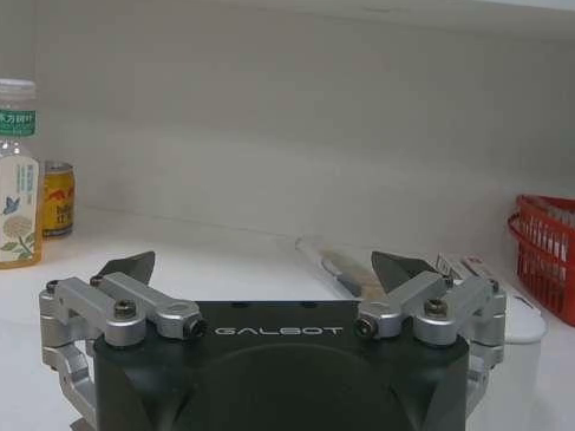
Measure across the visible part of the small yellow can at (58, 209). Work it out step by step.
True size: about 9.6 cm
Edge pixels: (58, 162), (58, 236)
Size in pixels = 236 - 162 = 74 px
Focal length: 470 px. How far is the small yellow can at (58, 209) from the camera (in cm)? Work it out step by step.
Distance from the camera = focal length * true size / size in pixels = 470 * 9.6 / 74 = 61.0 cm
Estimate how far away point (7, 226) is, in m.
0.494
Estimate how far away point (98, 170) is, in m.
0.718
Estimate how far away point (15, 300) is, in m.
0.449
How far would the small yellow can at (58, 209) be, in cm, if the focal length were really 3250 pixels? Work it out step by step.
Distance from the camera = focal length * true size / size in pixels = 3250 * 9.6 / 74 = 421.6 cm
